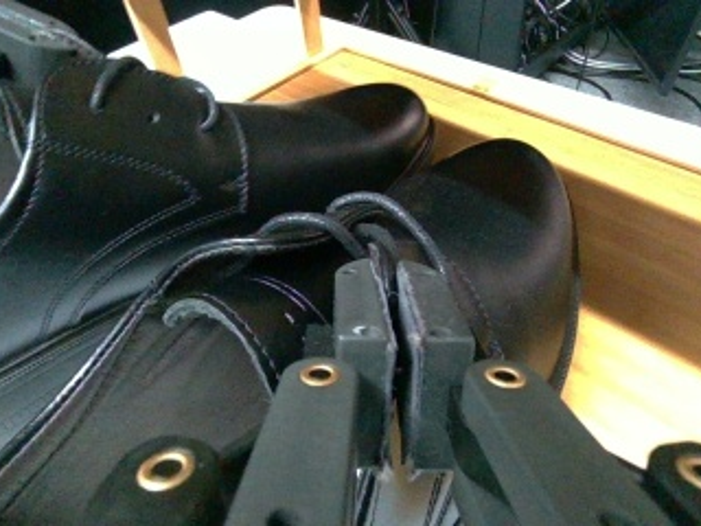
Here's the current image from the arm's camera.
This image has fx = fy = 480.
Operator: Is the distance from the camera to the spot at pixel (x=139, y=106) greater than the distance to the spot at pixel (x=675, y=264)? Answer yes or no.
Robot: no
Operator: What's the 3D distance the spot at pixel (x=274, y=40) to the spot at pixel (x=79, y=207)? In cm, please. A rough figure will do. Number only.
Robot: 37
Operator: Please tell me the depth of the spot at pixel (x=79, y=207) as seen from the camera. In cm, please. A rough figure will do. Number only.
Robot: 14
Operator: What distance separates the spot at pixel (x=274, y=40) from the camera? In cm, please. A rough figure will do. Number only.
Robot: 46
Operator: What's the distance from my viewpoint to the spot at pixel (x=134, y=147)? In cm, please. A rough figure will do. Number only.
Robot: 15
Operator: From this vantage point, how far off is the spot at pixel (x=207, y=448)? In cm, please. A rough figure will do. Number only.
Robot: 6
